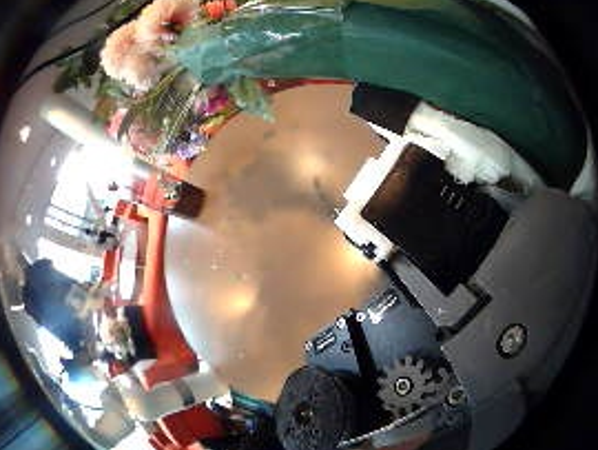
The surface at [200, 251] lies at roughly 44 cm from the camera.
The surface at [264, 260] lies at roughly 35 cm from the camera.
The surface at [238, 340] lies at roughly 33 cm from the camera.
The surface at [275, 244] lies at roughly 35 cm from the camera.
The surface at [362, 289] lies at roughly 26 cm from the camera.
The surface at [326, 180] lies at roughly 33 cm from the camera.
